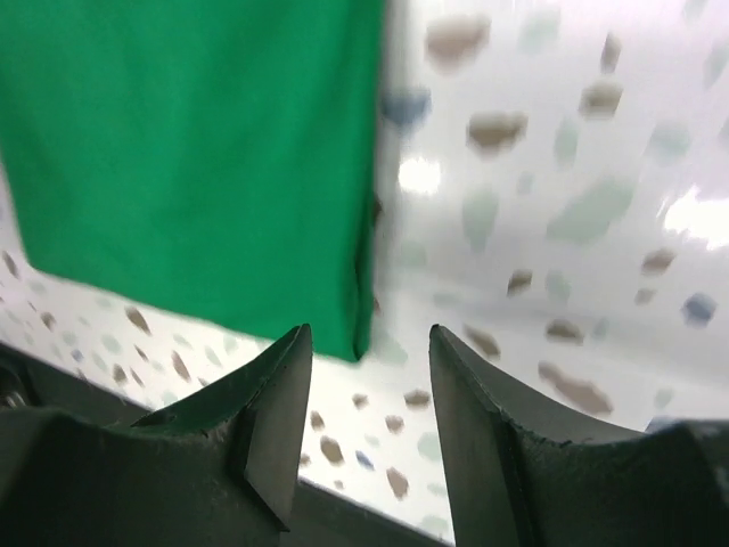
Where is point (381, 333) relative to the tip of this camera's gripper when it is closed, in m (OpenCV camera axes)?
(0.005, 0.006, 0.052)

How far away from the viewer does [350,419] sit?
0.23 meters

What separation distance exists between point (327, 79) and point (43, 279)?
0.28m

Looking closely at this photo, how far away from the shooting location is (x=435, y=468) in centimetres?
22.3

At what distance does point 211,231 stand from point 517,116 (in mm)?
136

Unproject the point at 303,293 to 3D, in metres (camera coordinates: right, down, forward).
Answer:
(-0.030, 0.005, 0.192)

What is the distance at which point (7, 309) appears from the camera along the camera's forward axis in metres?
0.36

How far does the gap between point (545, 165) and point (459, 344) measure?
0.07 m

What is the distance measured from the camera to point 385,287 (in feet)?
0.62

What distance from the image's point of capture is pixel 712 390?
5.89 inches

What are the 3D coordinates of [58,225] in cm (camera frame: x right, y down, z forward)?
(-17.9, -3.2, 25.2)

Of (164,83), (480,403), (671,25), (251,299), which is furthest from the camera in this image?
(251,299)

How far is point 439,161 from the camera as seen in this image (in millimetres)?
157

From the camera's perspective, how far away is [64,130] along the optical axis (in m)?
0.22

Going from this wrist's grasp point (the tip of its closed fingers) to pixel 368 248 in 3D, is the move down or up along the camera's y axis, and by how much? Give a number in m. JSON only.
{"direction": "up", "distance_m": 0.031}

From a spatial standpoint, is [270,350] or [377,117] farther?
[377,117]

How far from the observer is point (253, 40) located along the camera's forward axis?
0.15 metres

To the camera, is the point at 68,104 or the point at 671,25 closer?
the point at 671,25

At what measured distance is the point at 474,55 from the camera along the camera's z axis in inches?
5.45

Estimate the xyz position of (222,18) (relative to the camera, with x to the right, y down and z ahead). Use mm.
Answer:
(-53, -92, 155)

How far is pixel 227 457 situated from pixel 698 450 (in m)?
0.06

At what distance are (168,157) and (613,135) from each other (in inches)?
6.74

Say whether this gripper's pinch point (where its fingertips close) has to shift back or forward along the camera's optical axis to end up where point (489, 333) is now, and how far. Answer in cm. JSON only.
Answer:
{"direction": "forward", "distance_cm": 2.8}

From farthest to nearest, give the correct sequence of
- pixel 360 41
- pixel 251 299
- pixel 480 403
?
pixel 251 299 → pixel 360 41 → pixel 480 403

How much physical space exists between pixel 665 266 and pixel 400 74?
106 millimetres

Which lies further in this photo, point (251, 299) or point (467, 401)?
point (251, 299)

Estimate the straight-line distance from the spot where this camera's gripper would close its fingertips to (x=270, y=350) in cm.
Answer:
4.1
